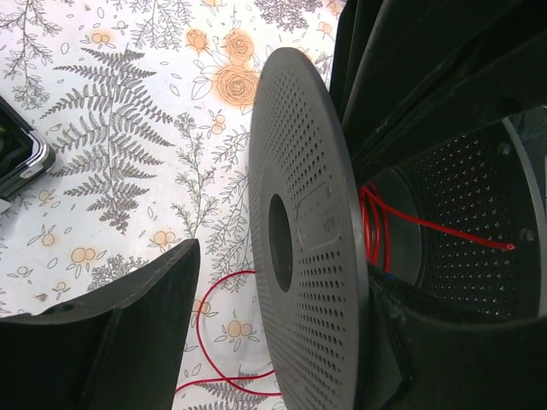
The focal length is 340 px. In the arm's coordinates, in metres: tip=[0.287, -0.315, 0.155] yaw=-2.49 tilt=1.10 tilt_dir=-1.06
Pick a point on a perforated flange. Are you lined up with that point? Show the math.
Perforated flange: pixel (314, 245)
Spot straight below the gripper: (222, 262)
Gap right in the image ≈ 0.010 m
Gap up in the image ≈ -0.002 m
Image right, in the arm's axes = (cos(yaw), sin(yaw)) = (cos(-2.49), sin(-2.49)) = (-0.795, -0.606)
Image up, in the arm's axes = (-sin(yaw), cos(yaw)) = (0.606, -0.795)
Move = gap right × image right + gap up × image up = 0.010 × (-0.795, -0.606) + (-0.002) × (0.606, -0.795) = (-0.009, -0.004) m
New position = tip + move = (0.287, -0.315) + (-0.009, -0.004) = (0.278, -0.319) m
Length of the move = √((-0.009)² + (-0.004)²) = 0.010 m
Lined up (within 0.02 m)? 0.010 < 0.02, so yes
